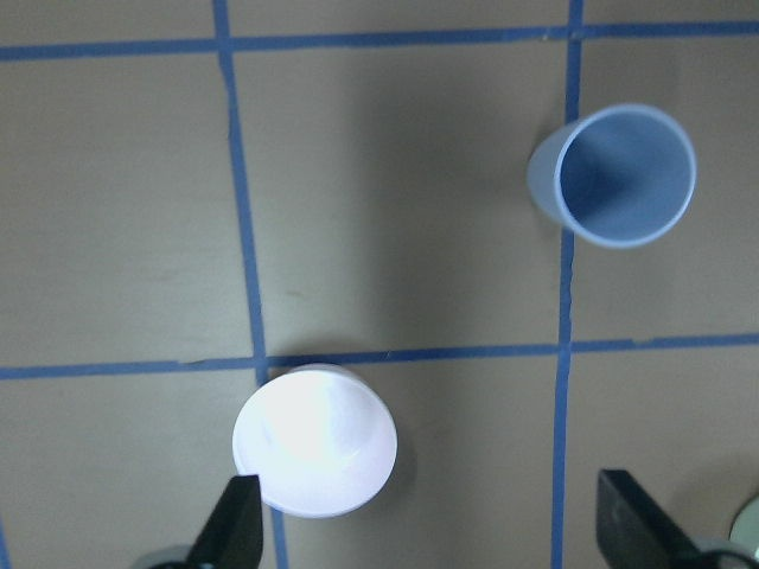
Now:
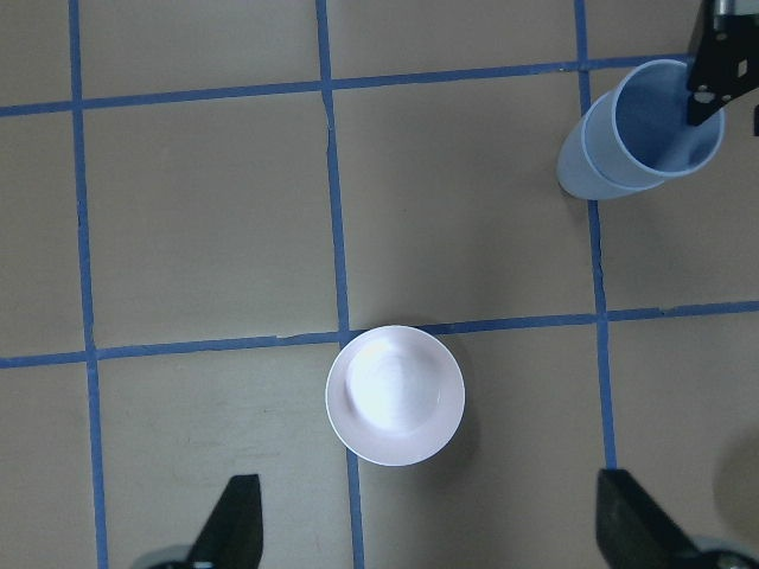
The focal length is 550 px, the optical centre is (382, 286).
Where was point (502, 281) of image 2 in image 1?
[450, 305]
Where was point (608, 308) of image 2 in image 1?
[574, 339]
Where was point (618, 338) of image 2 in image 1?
[581, 370]
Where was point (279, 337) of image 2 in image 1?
[181, 362]
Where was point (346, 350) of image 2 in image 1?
[257, 395]
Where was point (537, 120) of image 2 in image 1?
[510, 101]
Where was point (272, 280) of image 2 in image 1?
[169, 296]
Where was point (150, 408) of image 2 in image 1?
[37, 435]
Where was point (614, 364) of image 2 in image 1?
[571, 400]
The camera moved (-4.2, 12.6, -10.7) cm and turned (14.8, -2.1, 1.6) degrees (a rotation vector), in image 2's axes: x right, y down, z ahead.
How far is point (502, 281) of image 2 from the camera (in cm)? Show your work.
Match in image 1: (450, 305)
Lens distortion: small
With the camera's turn undone = (450, 305) rotated by (-14.8, 2.1, -1.6) degrees = (477, 450)
Shift in y = 450 - 281 = 169 px
Pixels from centre = 450 - 286 = 164 px
Depth = (focal length · move down - pixels from centre · move ahead) / shift = (550 · 12.6 - 164 · (-10.7)) / 169 = (6930 - (-1754.8)) / 169 = 8684.8 / 169 = 51.4 cm
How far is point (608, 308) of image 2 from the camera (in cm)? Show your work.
Match in image 1: (574, 339)
Lens distortion: small
With the camera's turn undone = (574, 339) rotated by (-14.8, 2.1, -1.6) degrees = (613, 485)
Shift in y = 485 - 308 = 177 px
Pixels from centre = 485 - 286 = 199 px
Depth = (focal length · move down - pixels from centre · move ahead) / shift = (550 · 12.6 - 199 · (-10.7)) / 177 = (6930 - (-2129.3)) / 177 = 9059.3 / 177 = 51.2 cm
